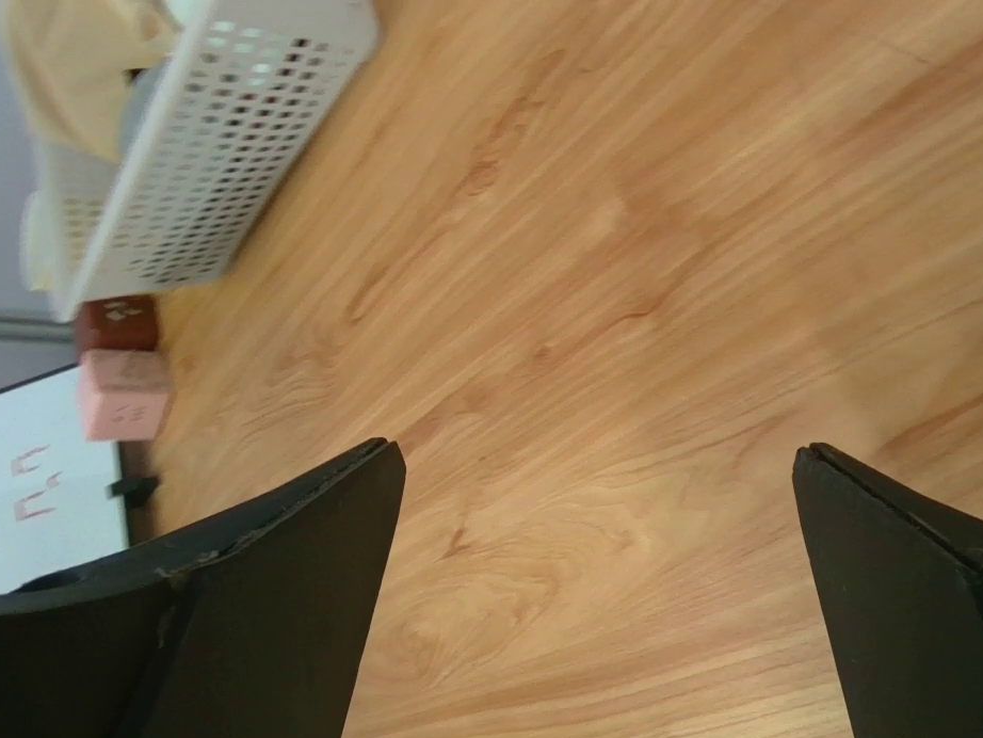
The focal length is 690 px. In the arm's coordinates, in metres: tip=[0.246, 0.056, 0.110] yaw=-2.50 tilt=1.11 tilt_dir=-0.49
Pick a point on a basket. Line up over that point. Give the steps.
Basket: at (132, 227)
Going straight down, the gripper lands at: (798, 447)
Gap right in the image ≈ -0.393 m
Gap up in the image ≈ 0.134 m
Image right, in the arm's axes = (cos(yaw), sin(yaw)) = (cos(-2.50), sin(-2.50)) = (-0.801, -0.598)
Image up, in the arm's axes = (-sin(yaw), cos(yaw)) = (0.598, -0.801)
Move = gap right × image right + gap up × image up = -0.393 × (-0.801, -0.598) + 0.134 × (0.598, -0.801) = (0.395, 0.128) m
Goal = tip + move = (0.246, 0.056) + (0.395, 0.128) = (0.641, 0.184) m
Distance to move = √(0.395² + 0.128²) = 0.415 m
Already lined up (within 0.02 m)? 0.415 ≥ 0.02, so no
